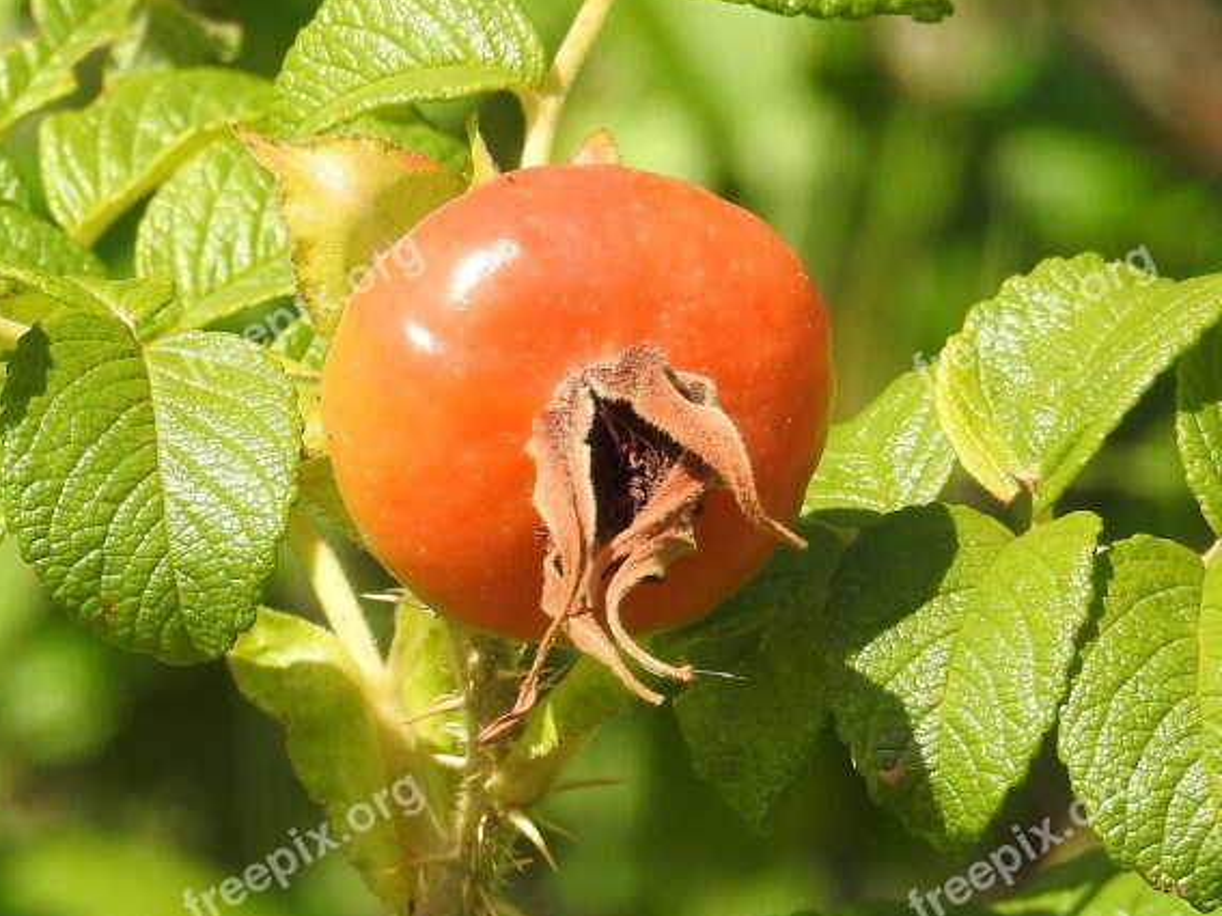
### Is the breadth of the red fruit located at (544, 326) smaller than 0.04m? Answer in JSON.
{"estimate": true}

